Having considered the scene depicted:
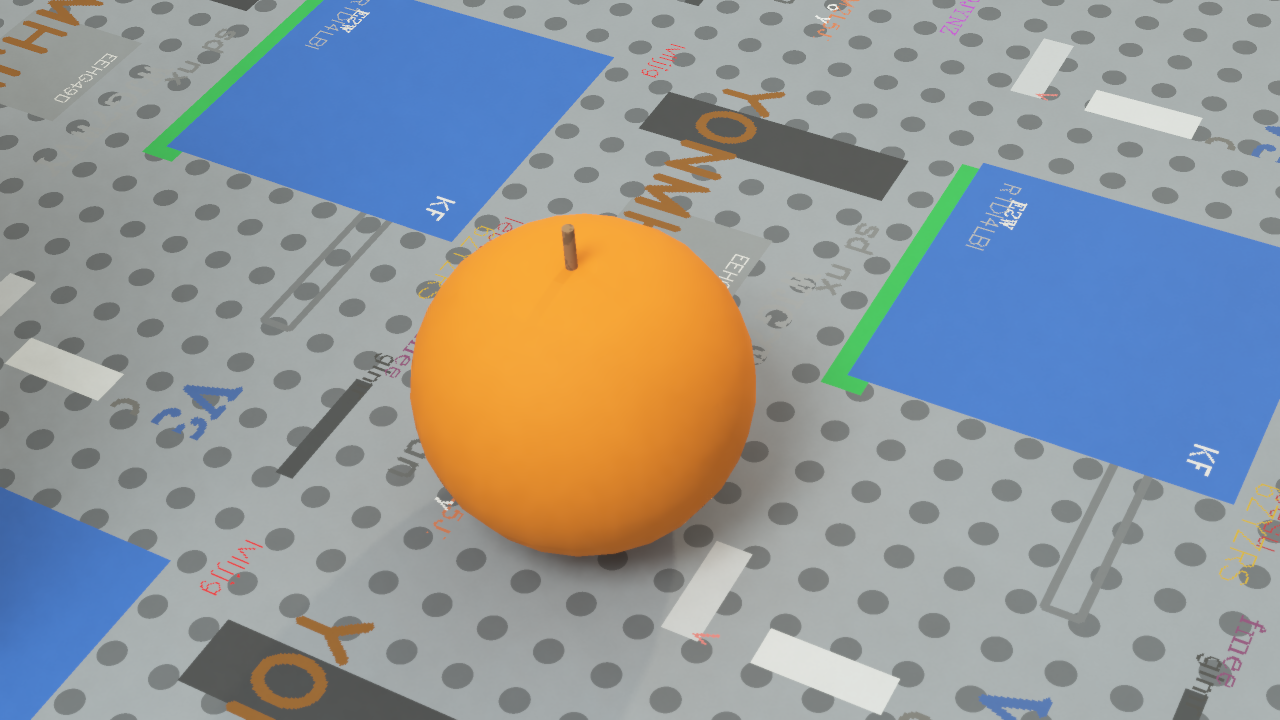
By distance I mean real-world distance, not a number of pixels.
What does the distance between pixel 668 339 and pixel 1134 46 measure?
22.0cm

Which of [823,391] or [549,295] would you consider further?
[823,391]

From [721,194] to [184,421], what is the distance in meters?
0.15

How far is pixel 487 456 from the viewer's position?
393mm

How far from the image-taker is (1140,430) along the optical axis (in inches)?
17.65

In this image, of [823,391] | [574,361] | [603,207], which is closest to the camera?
[574,361]

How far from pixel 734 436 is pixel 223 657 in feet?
0.38

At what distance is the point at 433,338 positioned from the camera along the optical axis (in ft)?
1.32

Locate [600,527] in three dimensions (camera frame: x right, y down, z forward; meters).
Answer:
(-0.008, 0.033, 0.398)

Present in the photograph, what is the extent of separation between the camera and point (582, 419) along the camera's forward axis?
0.39 m

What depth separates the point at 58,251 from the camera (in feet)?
1.68

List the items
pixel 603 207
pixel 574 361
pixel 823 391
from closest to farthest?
pixel 574 361 < pixel 823 391 < pixel 603 207

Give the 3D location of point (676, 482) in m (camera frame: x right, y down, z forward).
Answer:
(0.007, 0.024, 0.397)

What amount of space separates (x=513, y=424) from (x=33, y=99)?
238mm

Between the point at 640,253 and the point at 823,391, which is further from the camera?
the point at 823,391

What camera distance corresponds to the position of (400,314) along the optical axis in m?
0.49

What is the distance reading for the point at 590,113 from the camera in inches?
21.24

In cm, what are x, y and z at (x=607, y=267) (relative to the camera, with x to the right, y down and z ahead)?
(-0.6, -1.8, 39.7)

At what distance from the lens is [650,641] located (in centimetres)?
41.4

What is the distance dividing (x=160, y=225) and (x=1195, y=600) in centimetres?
27.3

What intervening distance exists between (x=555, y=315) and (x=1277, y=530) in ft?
0.53

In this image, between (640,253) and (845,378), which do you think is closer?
(640,253)

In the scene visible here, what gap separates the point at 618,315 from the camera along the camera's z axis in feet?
1.28
